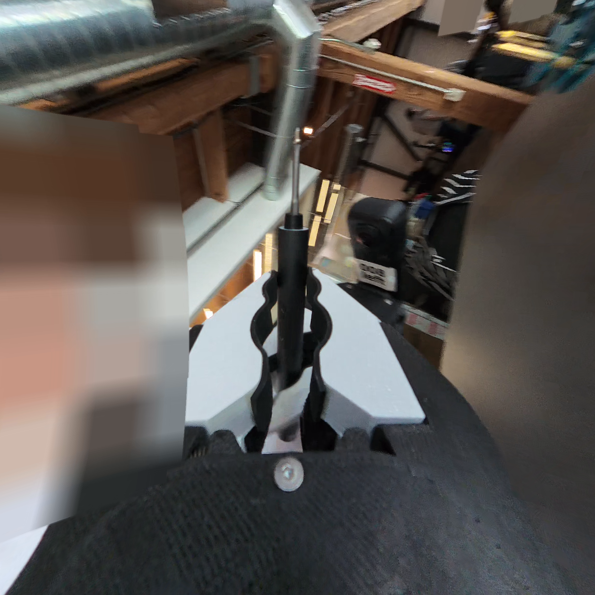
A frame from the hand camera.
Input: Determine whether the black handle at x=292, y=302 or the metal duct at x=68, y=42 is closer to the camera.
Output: The black handle.
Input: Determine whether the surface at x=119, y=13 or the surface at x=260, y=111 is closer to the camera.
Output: The surface at x=119, y=13.
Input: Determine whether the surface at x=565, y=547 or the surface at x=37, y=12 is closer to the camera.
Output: The surface at x=565, y=547.
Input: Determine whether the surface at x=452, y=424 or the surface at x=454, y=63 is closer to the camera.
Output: The surface at x=452, y=424.
